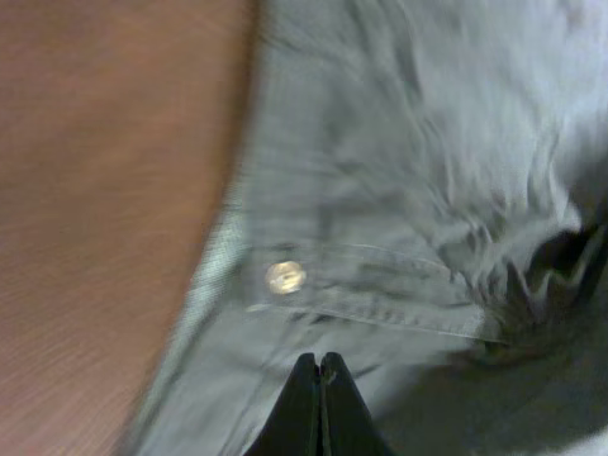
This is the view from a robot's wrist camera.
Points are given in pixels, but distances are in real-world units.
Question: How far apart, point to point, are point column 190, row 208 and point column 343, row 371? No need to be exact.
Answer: Straight line: 14 centimetres.

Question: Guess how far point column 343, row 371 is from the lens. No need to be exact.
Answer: I'd estimate 8 centimetres.

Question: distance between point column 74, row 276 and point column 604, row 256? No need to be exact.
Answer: They're about 34 centimetres apart.

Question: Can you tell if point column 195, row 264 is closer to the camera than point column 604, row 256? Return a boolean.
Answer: true

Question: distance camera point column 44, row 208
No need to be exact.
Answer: Around 18 centimetres.

